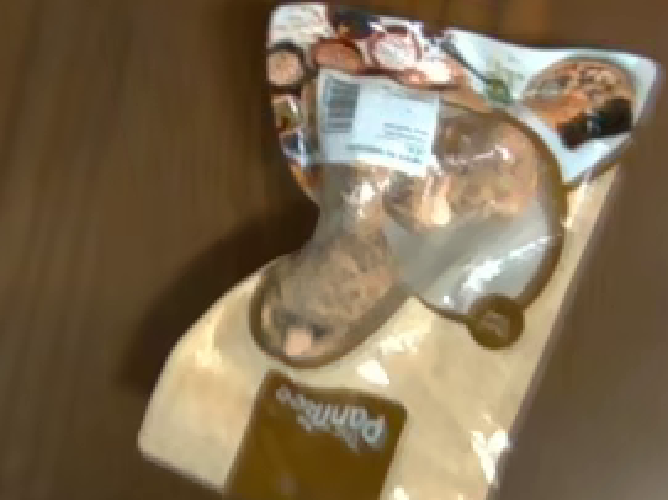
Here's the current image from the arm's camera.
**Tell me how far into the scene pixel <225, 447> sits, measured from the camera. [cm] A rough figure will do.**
Around 35 cm.

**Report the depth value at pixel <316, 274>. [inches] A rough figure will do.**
Roughly 13 in.

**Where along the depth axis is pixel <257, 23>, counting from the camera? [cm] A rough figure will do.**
39 cm.

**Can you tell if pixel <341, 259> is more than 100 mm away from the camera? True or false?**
True.

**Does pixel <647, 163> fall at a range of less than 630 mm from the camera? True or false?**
True.

